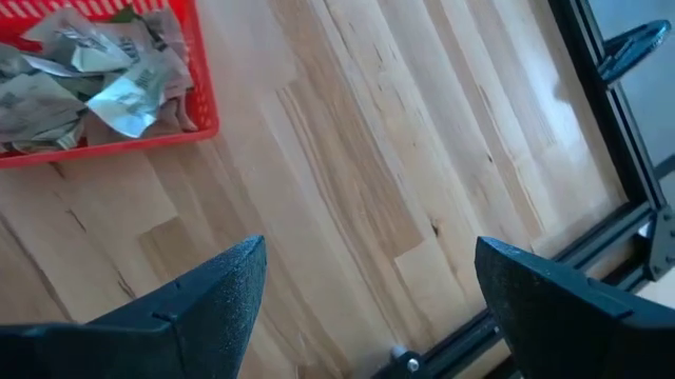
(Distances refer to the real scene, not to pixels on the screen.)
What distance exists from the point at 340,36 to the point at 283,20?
48mm

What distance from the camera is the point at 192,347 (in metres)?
0.064

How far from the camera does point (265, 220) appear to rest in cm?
26.2

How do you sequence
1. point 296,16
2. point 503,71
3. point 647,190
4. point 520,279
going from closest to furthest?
point 520,279
point 296,16
point 503,71
point 647,190

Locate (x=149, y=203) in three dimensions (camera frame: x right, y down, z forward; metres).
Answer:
(-0.136, 0.009, 0.239)

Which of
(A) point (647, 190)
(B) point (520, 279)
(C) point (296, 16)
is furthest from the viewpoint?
(A) point (647, 190)

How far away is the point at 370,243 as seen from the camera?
28.6cm

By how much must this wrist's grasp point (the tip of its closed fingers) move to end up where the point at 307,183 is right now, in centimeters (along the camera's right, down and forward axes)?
(-3.9, -2.4, 16.3)

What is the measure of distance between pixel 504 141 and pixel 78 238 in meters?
0.356

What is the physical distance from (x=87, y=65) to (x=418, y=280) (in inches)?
11.22

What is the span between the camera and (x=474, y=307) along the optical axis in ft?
1.022

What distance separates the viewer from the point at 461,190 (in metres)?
0.312

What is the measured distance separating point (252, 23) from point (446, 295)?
0.913ft

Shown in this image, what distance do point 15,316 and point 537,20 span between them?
1.623 ft

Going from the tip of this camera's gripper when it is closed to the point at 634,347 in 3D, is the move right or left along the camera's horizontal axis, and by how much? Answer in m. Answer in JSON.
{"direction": "right", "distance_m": 0.037}

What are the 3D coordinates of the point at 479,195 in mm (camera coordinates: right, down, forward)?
(126, 4, 318)

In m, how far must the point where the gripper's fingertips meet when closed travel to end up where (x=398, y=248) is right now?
0.189

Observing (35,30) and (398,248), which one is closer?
(35,30)

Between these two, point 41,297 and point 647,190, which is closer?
point 41,297

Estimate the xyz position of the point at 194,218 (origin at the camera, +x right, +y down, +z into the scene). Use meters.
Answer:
(-0.108, 0.020, 0.248)

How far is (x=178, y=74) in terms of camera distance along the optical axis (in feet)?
0.748

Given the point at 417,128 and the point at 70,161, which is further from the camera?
the point at 417,128

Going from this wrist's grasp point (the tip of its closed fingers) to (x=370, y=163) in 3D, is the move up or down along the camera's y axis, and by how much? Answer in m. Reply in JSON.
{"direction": "up", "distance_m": 0.041}

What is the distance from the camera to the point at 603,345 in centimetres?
6.1

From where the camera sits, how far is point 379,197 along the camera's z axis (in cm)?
28.9

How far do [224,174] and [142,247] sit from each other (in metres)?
0.075

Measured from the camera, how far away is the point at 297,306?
0.266 metres
